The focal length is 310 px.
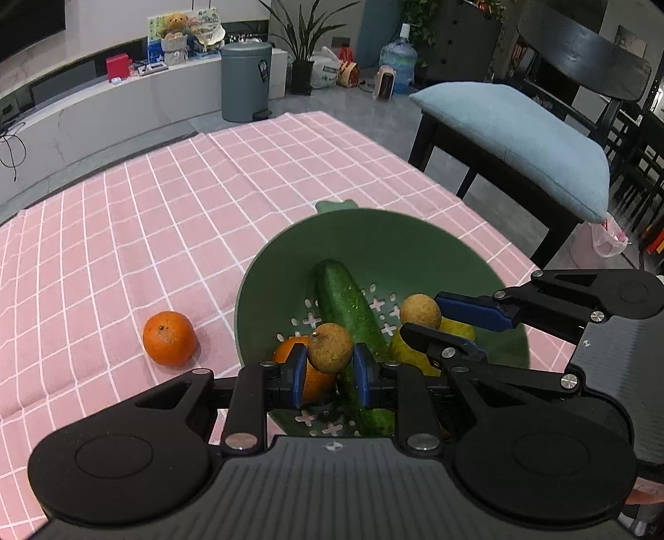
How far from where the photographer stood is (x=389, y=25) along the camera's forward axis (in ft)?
5.950

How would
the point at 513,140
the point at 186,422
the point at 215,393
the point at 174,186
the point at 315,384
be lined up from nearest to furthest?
the point at 186,422 < the point at 215,393 < the point at 315,384 < the point at 174,186 < the point at 513,140

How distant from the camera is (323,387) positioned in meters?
0.200

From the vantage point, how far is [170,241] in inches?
11.84

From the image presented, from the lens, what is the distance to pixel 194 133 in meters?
1.273

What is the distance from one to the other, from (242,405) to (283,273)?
154 millimetres

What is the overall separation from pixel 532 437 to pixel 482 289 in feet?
0.625

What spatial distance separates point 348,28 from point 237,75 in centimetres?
114.7

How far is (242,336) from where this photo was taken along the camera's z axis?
0.166 metres

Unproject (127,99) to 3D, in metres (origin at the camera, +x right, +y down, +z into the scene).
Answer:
(-0.974, -0.842, 1.042)

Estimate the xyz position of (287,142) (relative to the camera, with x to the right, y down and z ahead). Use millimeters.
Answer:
(-72, -216, 457)

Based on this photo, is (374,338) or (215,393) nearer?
(215,393)

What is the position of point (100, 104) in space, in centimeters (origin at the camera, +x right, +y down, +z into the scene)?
(-107.6, -80.1, 95.7)

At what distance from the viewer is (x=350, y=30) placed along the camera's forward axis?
1.720 metres

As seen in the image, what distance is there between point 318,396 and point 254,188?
27.2cm

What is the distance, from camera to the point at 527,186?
475 mm

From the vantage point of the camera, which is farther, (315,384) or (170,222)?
(170,222)

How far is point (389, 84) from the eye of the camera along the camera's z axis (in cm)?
172.2

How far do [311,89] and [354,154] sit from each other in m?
1.701

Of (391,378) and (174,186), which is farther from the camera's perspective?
(174,186)

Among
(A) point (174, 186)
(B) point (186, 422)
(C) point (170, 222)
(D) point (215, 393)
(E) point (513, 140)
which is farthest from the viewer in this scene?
(E) point (513, 140)

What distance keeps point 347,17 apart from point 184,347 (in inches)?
93.05

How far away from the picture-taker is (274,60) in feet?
4.480
